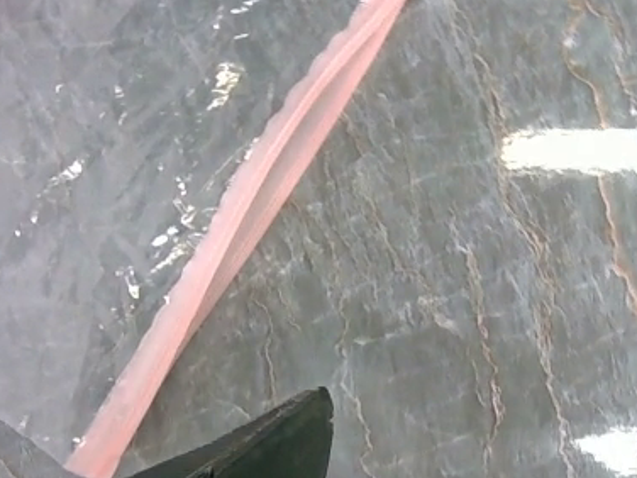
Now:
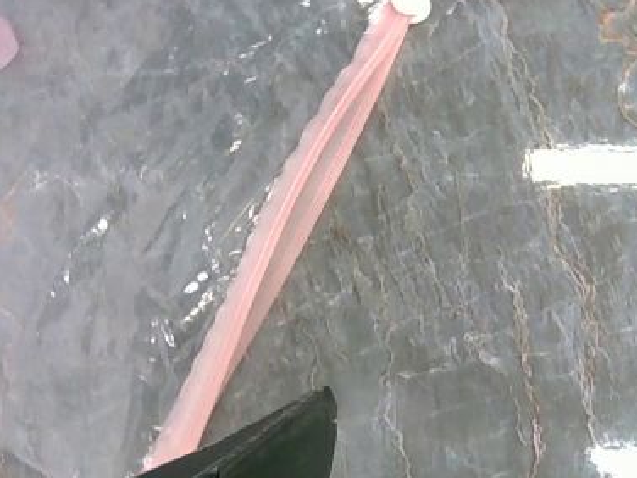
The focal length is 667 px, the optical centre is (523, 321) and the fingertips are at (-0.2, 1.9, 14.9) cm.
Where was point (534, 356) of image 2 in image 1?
[490, 317]
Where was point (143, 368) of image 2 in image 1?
[103, 317]
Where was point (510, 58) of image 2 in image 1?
[453, 17]
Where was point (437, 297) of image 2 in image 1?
[390, 261]
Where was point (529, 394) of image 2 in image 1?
[486, 355]
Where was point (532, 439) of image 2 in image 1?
[491, 401]
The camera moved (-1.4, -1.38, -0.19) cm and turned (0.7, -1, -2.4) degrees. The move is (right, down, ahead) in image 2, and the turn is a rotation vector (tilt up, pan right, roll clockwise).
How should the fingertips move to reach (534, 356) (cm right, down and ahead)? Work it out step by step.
Match in image 1: (490, 317)
Lens distortion: small
With the camera's turn undone = (490, 317) rotated by (-0.7, 1, 2.4) degrees = (502, 324)
Parallax in x = 502 - 534 = -32 px
Pixels from centre = 502 - 523 = -21 px
Depth = (focal length * move right - pixels from centre * move ahead) / parallax = (667 * (-1.4) - (-21) * (-0.19)) / (-32) = (-933.8 - 3.99) / (-32) = -937.79 / (-32) = 29.3 cm
Right of the camera = (x - centre x) * depth / focal length = (534 - 523) * 29.3 / 667 = 0.5 cm
Down from the camera = (y - centre y) * depth / focal length = (356 - 321) * 29.3 / 667 = 1.5 cm
From the fingertips = (right, down, depth) - fingertips = (0.5, 1.5, 29.3) - (-0.2, 1.9, 14.9) = (0.7, -0.4, 14.4) cm
Is that point where the fingertips would close? no
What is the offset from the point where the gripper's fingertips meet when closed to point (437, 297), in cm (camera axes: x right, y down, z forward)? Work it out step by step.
Match in image 1: (390, 261)
Lens distortion: small
With the camera's turn undone = (390, 261) rotated by (-0.7, 1, 2.4) degrees = (405, 264)
Parallax in y = 264 - 297 = -33 px
Pixels from centre = 264 - 321 = -57 px
Depth = (focal length * move down - pixels from centre * move ahead) / parallax = (667 * (-1.38) - (-57) * (-0.19)) / (-33) = (-920.46 - 10.83) / (-33) = -931.29 / (-33) = 28.2 cm
Right of the camera = (x - centre x) * depth / focal length = (437 - 523) * 28.2 / 667 = -3.6 cm
Down from the camera = (y - centre y) * depth / focal length = (297 - 321) * 28.2 / 667 = -1.0 cm
From the fingertips = (right, down, depth) - fingertips = (-3.6, -1.0, 28.2) - (-0.2, 1.9, 14.9) = (-3.4, -2.9, 13.3) cm
Is that point where the fingertips would close? no
